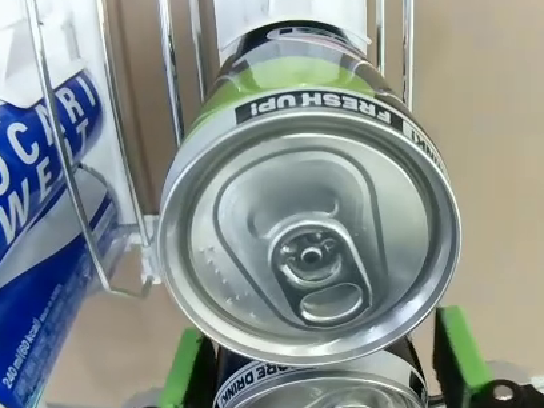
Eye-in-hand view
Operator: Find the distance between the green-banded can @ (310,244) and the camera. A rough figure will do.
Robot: Roughly 8 cm.
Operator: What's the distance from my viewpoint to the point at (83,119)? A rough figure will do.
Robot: Roughly 19 cm.
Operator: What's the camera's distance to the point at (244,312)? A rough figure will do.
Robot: Roughly 9 cm.
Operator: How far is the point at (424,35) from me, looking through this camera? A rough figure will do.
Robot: Roughly 20 cm.
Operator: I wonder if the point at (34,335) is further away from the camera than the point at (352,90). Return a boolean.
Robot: True
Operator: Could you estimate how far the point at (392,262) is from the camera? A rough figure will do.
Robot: Roughly 9 cm.
